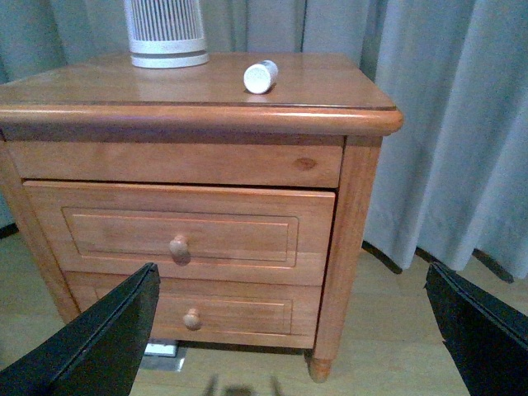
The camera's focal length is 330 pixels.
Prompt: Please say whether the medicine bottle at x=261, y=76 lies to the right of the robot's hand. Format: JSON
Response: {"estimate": false}

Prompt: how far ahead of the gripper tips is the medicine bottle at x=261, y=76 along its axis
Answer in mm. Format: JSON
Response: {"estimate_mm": 299}

